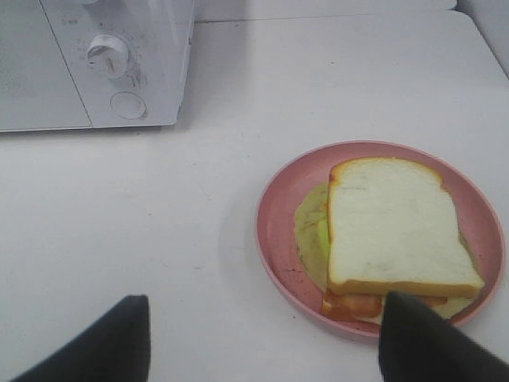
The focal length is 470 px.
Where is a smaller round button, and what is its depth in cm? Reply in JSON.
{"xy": [129, 106], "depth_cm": 49.7}
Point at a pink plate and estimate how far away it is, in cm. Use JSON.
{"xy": [287, 191], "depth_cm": 45.4}
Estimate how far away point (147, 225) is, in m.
0.452
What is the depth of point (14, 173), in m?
0.504
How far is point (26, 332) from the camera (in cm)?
38.6
